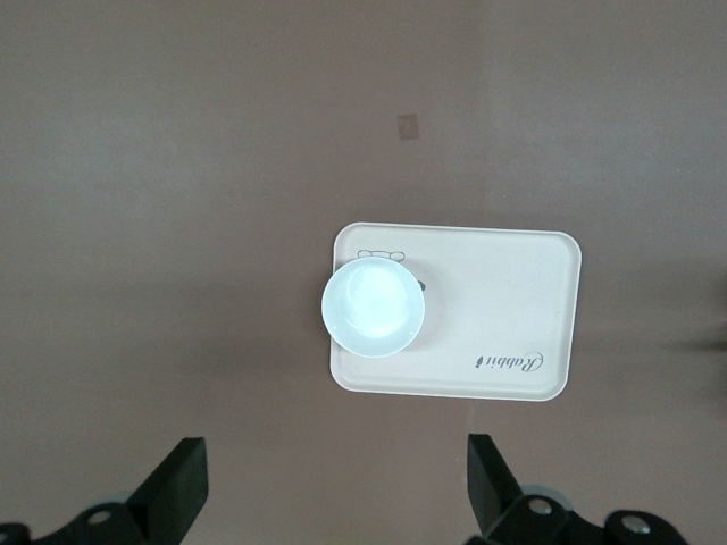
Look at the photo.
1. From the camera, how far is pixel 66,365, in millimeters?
593
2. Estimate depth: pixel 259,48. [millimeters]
523
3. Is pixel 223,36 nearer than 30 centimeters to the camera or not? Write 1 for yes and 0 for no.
0
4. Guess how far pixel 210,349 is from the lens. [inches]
22.9
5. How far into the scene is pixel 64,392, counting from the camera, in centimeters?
59.9
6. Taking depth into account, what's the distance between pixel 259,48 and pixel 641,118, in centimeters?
46.3
